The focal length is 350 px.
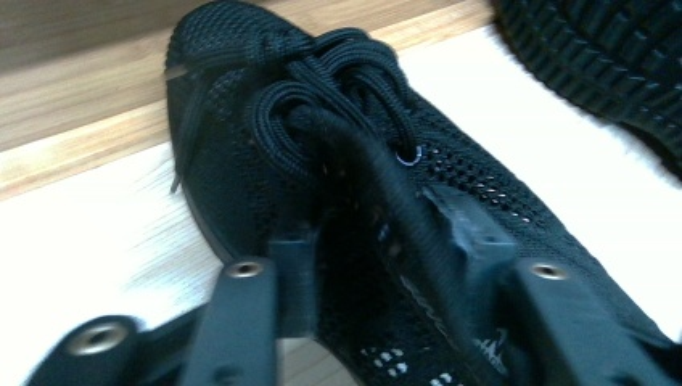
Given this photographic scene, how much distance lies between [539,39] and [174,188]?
238mm

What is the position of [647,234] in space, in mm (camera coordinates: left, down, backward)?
(-163, 22, -184)

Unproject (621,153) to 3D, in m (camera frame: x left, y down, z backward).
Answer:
(-0.170, -0.024, -0.209)

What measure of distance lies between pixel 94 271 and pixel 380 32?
0.22 meters

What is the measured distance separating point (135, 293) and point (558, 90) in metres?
0.27

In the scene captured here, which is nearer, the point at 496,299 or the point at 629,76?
the point at 496,299

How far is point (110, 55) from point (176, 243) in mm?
134

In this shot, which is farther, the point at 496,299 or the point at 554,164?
the point at 554,164

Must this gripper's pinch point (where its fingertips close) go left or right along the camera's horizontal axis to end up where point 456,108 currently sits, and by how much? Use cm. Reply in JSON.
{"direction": "right", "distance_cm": 6.2}

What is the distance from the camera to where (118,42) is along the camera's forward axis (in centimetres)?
21.7

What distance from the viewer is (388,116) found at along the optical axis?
11.4cm

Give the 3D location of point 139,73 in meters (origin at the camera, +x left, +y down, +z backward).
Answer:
(0.120, -0.072, -0.206)

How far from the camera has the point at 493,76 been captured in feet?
0.77

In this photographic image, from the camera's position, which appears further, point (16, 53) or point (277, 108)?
point (16, 53)

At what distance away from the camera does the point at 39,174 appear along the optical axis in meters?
0.17

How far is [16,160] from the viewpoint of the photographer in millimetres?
167

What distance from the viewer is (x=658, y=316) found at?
0.16 meters

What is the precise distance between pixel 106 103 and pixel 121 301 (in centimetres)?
11.2

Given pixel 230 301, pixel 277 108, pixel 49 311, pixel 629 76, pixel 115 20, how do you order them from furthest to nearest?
1. pixel 115 20
2. pixel 629 76
3. pixel 49 311
4. pixel 277 108
5. pixel 230 301

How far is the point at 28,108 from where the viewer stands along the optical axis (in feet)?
0.61

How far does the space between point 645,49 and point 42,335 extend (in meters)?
0.32

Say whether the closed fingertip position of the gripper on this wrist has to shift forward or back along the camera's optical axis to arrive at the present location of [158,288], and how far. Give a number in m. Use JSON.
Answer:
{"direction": "forward", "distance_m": 0.039}

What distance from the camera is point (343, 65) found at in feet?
0.37

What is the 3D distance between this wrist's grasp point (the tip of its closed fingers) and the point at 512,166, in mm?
125

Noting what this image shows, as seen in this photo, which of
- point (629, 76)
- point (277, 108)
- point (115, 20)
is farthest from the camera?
point (115, 20)

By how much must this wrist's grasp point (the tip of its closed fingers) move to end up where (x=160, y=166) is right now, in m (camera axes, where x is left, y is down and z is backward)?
(0.104, -0.022, -0.068)

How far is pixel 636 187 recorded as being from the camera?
19.8cm
